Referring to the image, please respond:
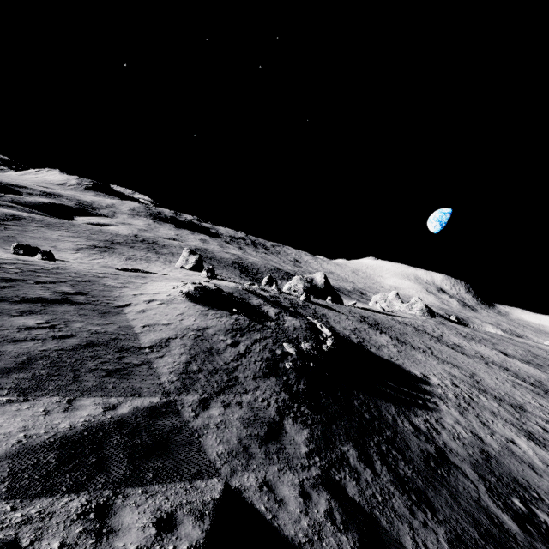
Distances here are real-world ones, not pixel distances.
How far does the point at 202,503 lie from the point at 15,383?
616 centimetres

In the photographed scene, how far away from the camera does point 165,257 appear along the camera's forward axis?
229 feet

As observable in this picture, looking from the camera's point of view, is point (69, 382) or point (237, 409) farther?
point (237, 409)

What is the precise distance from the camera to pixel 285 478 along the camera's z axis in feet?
26.1

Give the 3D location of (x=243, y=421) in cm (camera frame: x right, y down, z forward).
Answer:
(-114, 534, 996)

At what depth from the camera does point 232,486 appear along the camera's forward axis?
6.84 metres

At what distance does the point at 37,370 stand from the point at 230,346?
344 inches

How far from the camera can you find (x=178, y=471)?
6.52 m

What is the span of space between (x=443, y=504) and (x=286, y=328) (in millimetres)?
13349

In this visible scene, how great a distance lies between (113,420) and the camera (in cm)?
714

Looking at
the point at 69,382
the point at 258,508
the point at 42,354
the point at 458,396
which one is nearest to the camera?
the point at 258,508

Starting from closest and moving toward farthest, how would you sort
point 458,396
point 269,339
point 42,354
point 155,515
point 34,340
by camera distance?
point 155,515 < point 42,354 < point 34,340 < point 269,339 < point 458,396

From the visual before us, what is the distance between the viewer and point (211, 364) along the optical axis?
1320 cm

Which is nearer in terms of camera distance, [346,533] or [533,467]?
[346,533]

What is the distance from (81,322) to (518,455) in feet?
82.3

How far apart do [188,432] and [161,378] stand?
3143 millimetres

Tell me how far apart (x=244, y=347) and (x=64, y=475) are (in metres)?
11.3

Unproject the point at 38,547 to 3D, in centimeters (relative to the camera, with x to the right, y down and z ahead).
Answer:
(-300, 347, 348)

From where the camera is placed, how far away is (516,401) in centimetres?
2658

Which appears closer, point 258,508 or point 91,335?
point 258,508

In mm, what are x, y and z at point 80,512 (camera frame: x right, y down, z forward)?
(-3064, 3753, 4328)

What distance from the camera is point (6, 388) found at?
7.19 m

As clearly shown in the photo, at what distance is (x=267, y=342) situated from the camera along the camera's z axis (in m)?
17.9
